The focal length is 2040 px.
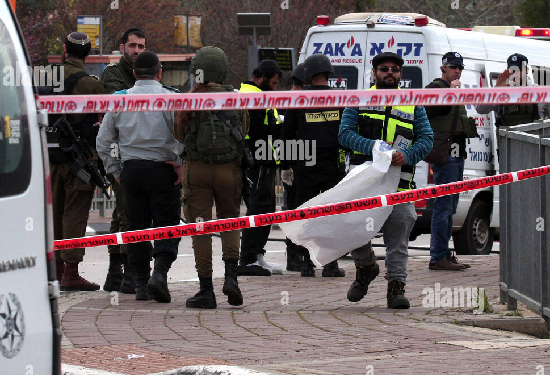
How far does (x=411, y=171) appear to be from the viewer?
15.6m

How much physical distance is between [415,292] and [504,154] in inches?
63.7

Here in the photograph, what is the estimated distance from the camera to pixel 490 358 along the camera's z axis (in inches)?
448

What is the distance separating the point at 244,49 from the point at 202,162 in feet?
185

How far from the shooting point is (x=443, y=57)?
20.6 m

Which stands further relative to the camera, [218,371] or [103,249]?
[103,249]

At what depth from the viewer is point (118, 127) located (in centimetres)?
1597

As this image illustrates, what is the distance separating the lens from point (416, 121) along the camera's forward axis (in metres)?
15.8

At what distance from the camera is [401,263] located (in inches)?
624

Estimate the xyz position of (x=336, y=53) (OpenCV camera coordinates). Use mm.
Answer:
(703, -1539, 23348)

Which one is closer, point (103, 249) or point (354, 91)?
point (354, 91)

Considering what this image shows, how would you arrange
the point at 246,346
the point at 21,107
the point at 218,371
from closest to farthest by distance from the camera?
the point at 21,107 < the point at 218,371 < the point at 246,346

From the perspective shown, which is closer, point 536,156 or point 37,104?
point 37,104

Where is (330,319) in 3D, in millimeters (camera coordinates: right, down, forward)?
(414, 979, 15183)

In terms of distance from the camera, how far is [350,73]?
908 inches

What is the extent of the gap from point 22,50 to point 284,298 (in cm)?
979

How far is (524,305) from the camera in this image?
664 inches

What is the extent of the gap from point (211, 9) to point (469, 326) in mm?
61151

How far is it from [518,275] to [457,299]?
4.67ft

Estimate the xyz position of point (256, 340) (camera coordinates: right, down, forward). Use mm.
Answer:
(-123, 1006, 13405)

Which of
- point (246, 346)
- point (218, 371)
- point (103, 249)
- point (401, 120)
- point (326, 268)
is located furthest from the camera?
point (103, 249)

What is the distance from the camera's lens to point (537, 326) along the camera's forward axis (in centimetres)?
1490

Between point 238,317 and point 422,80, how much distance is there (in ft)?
24.6
